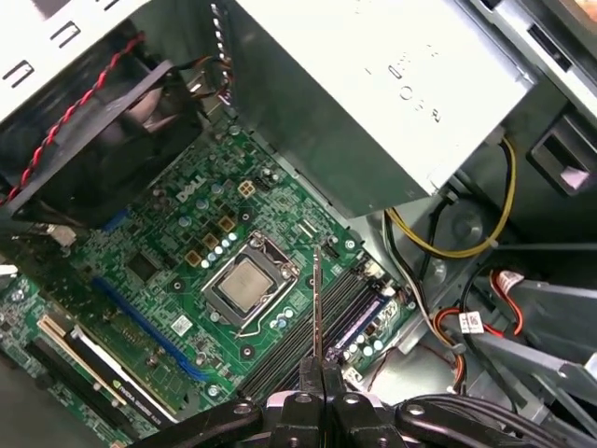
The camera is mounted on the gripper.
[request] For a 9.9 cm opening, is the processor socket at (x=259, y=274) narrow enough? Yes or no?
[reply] Yes.
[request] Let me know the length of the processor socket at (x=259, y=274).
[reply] 6.8 cm.
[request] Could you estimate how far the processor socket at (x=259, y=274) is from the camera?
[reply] 28.8 cm.
